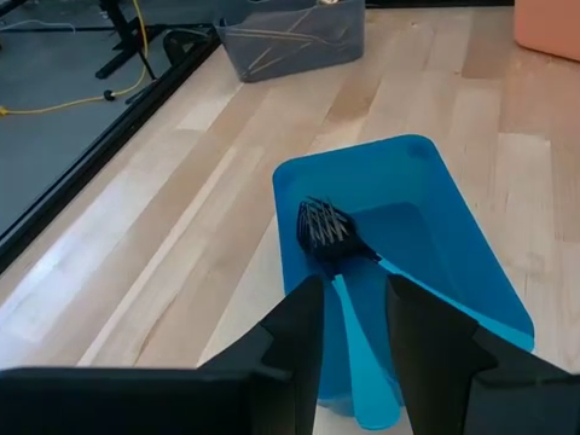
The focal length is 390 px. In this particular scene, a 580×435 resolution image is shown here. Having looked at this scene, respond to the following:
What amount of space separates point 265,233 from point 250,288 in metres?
0.057

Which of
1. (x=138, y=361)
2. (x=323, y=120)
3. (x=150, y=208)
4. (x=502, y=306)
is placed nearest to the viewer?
(x=502, y=306)

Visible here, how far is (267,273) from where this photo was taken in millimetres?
327

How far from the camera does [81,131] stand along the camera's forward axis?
2352 millimetres

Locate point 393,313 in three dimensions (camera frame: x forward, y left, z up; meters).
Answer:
(0.093, -0.025, -0.023)

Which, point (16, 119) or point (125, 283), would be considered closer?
point (125, 283)

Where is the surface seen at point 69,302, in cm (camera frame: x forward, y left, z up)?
(35.0, 19.1, -7.4)

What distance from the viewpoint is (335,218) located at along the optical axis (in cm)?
31.9

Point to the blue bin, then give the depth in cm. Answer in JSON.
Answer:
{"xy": [434, 242], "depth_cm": 31.0}

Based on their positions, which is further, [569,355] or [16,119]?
[16,119]

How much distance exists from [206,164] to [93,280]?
164 mm

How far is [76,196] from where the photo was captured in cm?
45.1

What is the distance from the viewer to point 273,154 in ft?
1.418

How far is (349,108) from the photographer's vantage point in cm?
46.1

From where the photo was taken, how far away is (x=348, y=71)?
0.516 meters

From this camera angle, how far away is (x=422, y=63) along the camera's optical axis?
497 millimetres

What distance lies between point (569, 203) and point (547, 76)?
0.663 feet

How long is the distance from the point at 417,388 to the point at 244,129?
428mm
